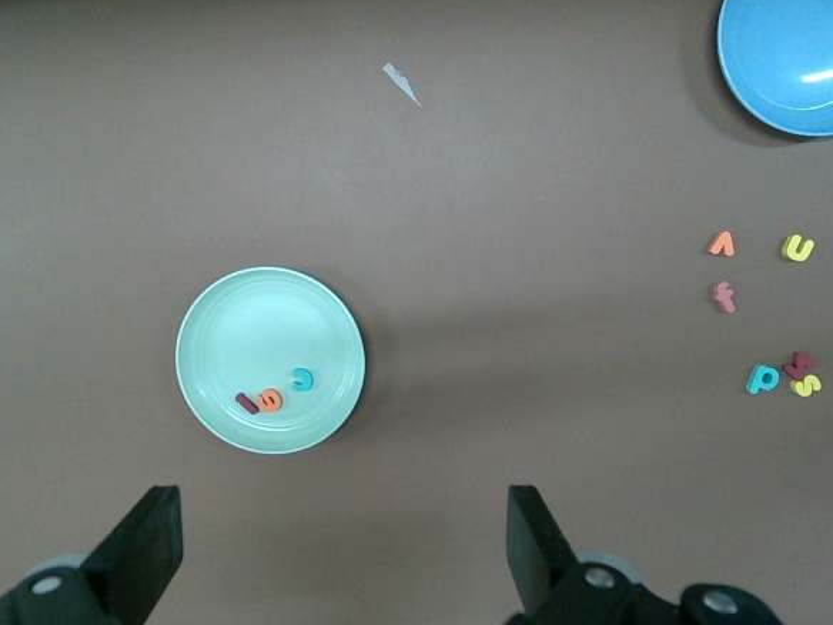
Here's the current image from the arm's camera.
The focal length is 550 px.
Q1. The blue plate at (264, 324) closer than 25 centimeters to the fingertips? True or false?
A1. False

